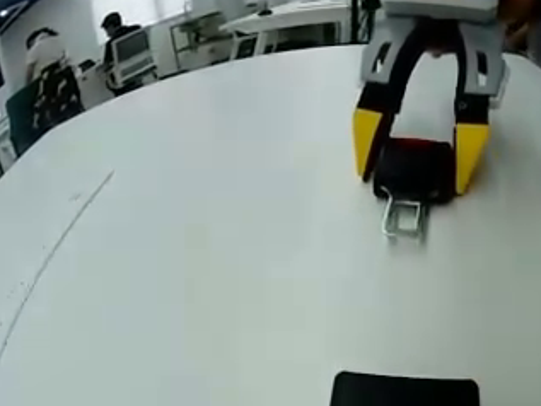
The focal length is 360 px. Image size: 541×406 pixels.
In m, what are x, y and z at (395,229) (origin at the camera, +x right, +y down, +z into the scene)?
(0.071, 0.014, 0.199)

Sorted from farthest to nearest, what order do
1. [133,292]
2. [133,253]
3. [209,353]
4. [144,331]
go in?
1. [133,253]
2. [133,292]
3. [144,331]
4. [209,353]

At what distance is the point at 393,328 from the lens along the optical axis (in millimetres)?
147

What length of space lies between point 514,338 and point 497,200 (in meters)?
0.110

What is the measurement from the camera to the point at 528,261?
157 millimetres

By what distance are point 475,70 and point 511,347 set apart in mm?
178

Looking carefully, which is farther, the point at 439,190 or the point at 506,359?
the point at 439,190

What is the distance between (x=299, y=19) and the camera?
1.802 metres

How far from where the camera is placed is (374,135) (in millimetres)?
237

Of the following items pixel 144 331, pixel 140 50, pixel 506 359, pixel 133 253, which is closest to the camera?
pixel 506 359

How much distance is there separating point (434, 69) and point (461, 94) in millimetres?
308

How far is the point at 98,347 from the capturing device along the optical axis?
0.616 feet

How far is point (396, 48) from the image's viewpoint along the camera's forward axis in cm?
23.4

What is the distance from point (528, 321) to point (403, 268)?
0.069 metres

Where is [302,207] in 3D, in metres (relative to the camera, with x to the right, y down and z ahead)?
(0.021, 0.003, 0.237)

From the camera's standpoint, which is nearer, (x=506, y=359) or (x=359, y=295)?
(x=506, y=359)

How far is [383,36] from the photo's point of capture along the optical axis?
0.240 metres

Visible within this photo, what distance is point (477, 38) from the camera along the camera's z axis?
0.205 metres

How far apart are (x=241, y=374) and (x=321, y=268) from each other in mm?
70

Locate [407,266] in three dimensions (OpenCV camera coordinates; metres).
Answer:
(0.070, 0.032, 0.174)

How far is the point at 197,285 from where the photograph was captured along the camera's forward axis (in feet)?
0.667

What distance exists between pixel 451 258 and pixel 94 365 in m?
0.209

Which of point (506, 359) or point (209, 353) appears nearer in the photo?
point (506, 359)
